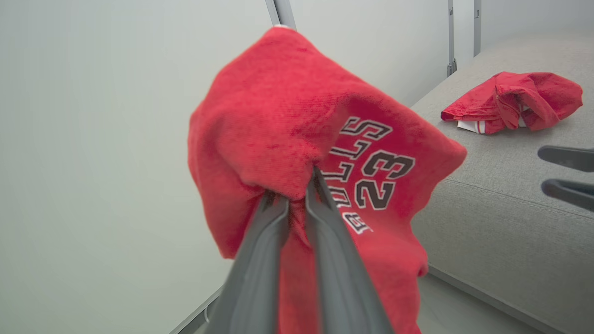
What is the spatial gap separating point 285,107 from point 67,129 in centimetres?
53.1

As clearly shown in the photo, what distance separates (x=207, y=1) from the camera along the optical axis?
51.5 cm

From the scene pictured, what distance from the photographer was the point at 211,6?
52.2 centimetres

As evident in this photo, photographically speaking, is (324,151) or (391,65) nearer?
(324,151)

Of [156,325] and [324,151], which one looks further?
[156,325]

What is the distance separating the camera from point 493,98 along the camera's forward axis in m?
0.398

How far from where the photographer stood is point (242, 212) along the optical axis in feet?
0.328

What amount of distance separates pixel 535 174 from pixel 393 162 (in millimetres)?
381

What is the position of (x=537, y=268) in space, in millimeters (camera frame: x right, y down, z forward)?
(355, 152, 341)

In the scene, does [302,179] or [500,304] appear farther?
[500,304]

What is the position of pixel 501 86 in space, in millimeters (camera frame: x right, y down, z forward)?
(326, -128, 364)

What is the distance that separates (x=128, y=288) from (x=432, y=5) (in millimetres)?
1610

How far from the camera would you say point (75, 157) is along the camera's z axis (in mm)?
442

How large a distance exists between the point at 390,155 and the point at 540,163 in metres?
0.402

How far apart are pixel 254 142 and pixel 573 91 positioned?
0.540m

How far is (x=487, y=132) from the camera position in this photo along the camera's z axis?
0.434m

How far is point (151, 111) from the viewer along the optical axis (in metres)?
0.502

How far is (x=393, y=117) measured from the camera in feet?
0.361

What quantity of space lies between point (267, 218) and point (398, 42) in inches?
46.28

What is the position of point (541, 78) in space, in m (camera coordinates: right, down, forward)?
(0.403, -0.145, 0.368)

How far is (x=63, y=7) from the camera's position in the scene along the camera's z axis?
379mm

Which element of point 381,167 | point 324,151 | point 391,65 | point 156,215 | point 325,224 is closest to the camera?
point 325,224

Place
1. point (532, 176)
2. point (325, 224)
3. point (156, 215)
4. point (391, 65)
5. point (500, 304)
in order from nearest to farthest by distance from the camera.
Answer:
1. point (325, 224)
2. point (532, 176)
3. point (500, 304)
4. point (156, 215)
5. point (391, 65)
